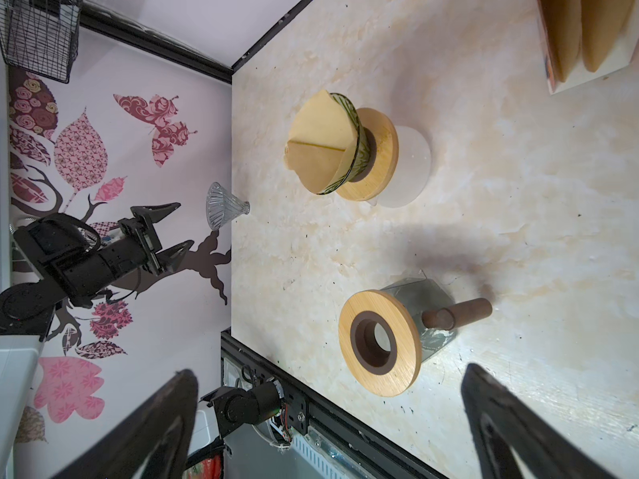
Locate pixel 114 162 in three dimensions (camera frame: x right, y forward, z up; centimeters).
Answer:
(-49.0, 65.4, 17.4)

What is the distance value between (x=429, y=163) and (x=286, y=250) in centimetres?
34.6

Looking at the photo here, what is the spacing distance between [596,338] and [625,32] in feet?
0.80

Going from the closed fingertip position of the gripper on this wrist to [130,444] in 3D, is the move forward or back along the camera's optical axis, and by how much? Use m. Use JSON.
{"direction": "back", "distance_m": 0.028}

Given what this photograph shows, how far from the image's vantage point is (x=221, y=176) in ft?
2.70

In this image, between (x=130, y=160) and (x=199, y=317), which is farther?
(x=199, y=317)

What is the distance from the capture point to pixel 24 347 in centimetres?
36.9

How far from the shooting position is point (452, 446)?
13.14 inches

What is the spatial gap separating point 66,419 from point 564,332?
915 millimetres

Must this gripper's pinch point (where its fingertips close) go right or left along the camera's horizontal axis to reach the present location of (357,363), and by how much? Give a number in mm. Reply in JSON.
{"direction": "right", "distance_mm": 41}

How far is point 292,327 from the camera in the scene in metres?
0.57

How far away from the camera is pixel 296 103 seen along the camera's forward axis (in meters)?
0.55

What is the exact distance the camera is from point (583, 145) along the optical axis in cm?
23.3

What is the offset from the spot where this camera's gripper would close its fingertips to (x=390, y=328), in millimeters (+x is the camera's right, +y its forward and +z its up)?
(69, 173, -36)

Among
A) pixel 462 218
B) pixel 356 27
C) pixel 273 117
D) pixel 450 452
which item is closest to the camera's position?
pixel 462 218

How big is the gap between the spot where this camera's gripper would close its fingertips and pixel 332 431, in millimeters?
482

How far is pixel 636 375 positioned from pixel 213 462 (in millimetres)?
979

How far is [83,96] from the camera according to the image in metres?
0.61

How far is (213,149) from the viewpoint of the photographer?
31.60 inches

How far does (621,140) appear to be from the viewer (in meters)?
0.22

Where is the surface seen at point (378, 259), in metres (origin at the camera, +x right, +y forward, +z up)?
(0.089, 0.407, -0.027)

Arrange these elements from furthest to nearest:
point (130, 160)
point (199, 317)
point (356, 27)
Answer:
point (199, 317) > point (130, 160) > point (356, 27)

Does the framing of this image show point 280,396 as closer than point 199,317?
Yes

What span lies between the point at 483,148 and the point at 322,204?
0.27 meters

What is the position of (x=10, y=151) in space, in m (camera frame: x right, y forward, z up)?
(-0.606, 0.541, 0.162)

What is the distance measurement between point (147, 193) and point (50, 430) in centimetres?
51.8

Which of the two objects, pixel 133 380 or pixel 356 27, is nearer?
pixel 356 27
